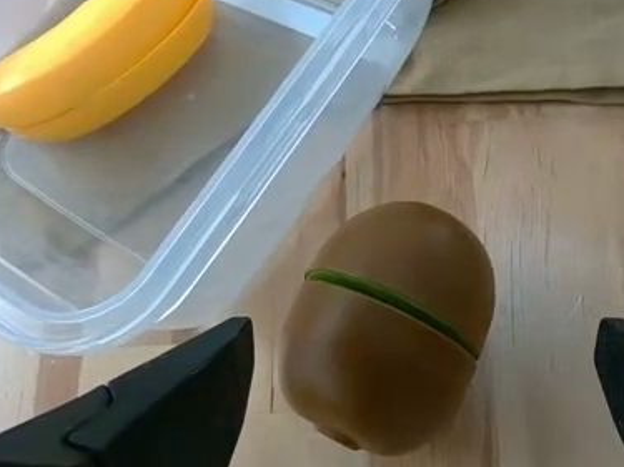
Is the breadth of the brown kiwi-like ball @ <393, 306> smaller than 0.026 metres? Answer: no
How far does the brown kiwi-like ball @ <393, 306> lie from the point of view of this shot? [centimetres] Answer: ~12.7 centimetres
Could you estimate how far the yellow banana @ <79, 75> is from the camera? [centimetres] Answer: ~18.1 centimetres
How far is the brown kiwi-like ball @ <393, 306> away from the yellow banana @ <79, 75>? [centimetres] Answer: ~13.9 centimetres
